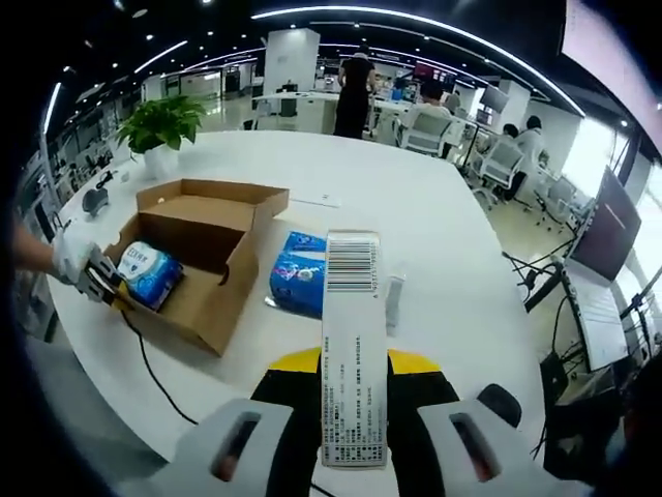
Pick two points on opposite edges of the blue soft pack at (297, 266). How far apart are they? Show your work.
Actual size ≈ 12.0 cm
Endpoints: (294, 313), (300, 232)
Size in pixels = √((300 - 294)² + (313 - 232)²) = 81 px
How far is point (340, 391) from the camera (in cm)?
7.3
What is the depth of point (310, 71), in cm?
392.1
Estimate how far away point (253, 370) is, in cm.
22.7
